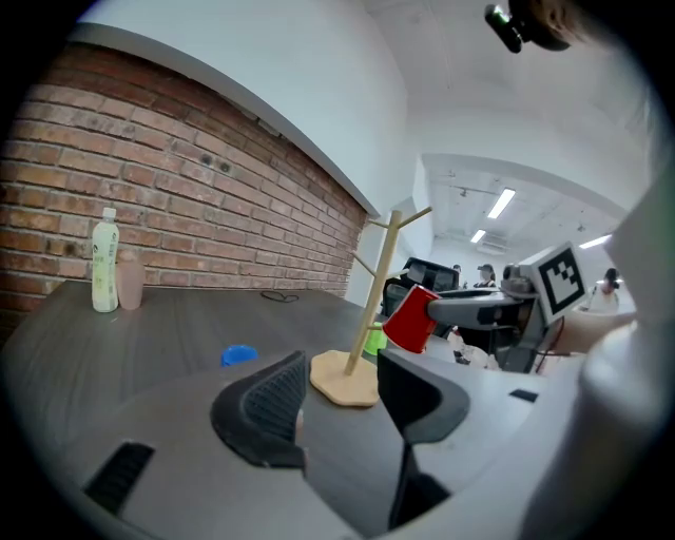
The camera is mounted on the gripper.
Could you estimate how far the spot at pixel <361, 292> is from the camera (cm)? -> 129.0
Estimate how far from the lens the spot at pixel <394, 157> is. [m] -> 1.201
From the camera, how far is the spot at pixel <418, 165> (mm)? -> 1152
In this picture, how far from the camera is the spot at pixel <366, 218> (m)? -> 1.319
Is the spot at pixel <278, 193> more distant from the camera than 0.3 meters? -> Yes.
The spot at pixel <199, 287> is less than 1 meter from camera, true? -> Yes.
